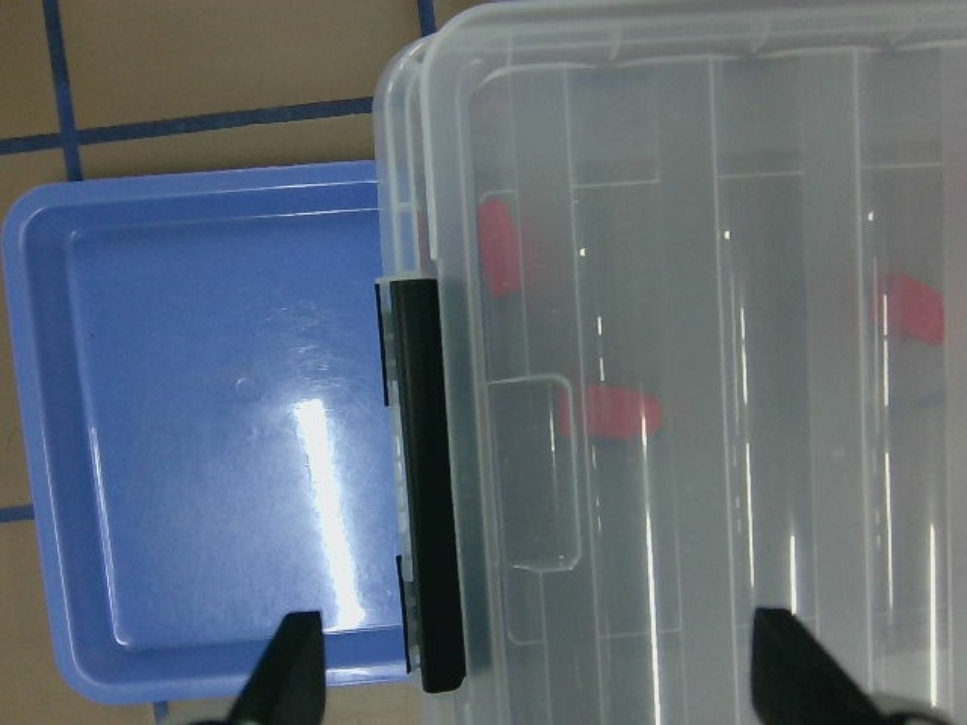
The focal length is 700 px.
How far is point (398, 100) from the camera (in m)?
0.291
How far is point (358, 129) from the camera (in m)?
0.458
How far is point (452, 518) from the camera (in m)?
0.301
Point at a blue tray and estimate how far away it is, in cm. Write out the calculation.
Position in the image: (192, 317)
Edges: (186, 176), (225, 694)
Size in pixels = √((225 - 186)² + (694 - 176)²) = 519 px
Actual size ≈ 33.5 cm
Distance from the camera = focal length × actual size / size in pixels = 700 × 33.5 / 519 = 45.2 cm
